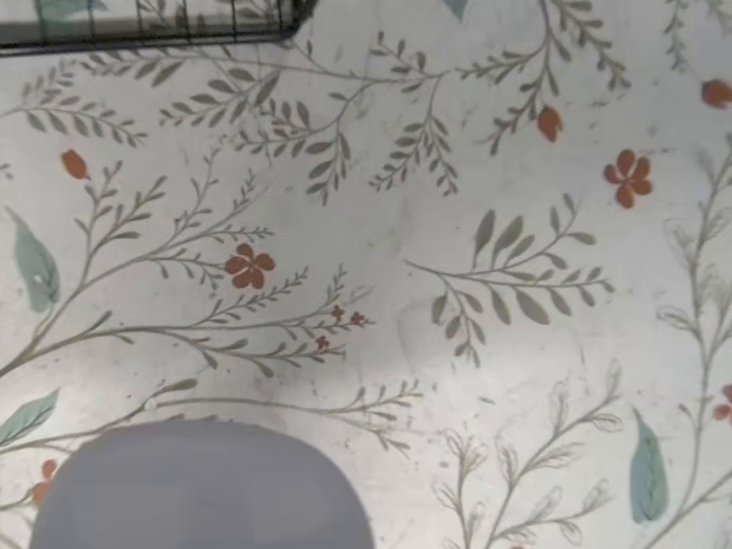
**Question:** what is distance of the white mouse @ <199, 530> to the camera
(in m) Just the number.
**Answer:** 0.081

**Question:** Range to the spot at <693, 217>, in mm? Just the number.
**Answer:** 233

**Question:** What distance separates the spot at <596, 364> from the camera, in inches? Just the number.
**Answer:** 8.5

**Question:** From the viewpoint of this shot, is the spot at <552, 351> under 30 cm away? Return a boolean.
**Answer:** true

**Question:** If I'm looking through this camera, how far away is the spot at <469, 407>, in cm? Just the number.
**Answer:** 20.0

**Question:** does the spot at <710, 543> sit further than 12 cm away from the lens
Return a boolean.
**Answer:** true

